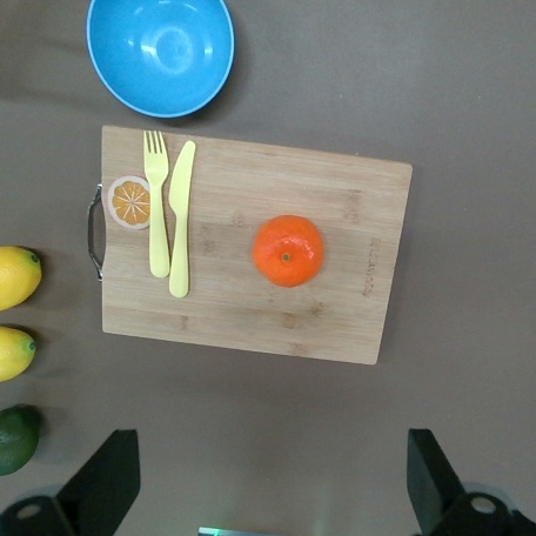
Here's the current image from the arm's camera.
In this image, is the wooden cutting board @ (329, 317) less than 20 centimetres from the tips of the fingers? no
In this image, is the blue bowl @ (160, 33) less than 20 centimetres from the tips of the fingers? no
